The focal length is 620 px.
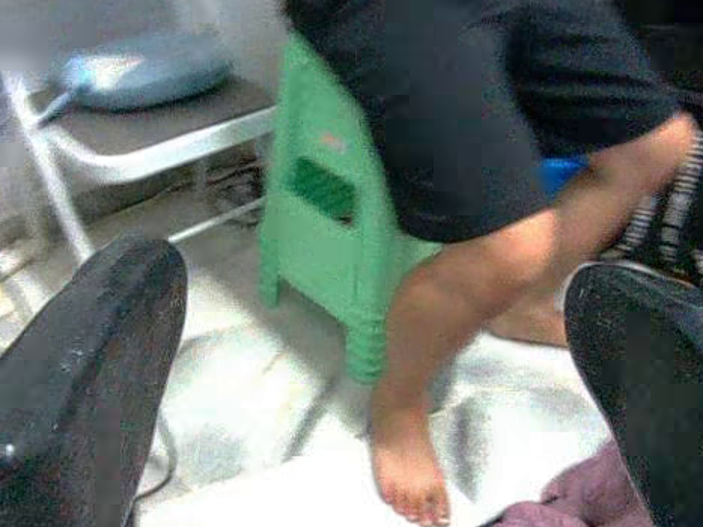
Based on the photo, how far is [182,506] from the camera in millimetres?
856

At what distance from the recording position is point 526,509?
2.577 feet

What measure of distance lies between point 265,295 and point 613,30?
0.733m

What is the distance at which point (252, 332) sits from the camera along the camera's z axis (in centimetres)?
111.8

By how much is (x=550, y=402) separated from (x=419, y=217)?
0.530 meters

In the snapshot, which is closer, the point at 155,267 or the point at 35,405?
the point at 35,405

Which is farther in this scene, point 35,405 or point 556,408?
point 556,408

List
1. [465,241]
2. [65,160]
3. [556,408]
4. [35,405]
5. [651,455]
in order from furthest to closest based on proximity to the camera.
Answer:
[556,408] → [65,160] → [465,241] → [651,455] → [35,405]

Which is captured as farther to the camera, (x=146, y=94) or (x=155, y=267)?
(x=146, y=94)

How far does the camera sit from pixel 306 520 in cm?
85.8

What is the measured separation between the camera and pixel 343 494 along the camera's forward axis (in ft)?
2.929

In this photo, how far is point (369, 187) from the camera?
0.855 m

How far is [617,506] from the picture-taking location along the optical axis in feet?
2.371

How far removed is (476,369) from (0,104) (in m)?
0.861

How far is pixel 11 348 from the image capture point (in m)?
0.066

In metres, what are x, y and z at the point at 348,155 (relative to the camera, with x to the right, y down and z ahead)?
(-0.006, -0.155, 0.876)

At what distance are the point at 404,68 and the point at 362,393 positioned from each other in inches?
22.76

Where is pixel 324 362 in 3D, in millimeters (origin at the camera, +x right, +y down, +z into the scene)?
(-49, 174, 1077)

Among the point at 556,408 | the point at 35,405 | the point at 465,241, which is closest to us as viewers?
the point at 35,405

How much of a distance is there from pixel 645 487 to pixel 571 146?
0.837 metres

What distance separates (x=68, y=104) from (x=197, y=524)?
67.3 cm

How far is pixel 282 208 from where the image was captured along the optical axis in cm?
103.9

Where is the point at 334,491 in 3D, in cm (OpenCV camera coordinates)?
(-2.5, 33.2, 89.5)
